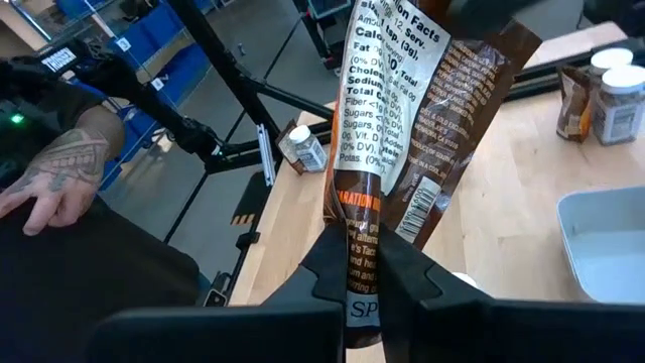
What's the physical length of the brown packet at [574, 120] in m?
0.113 m
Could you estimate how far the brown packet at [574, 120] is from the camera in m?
0.490 m
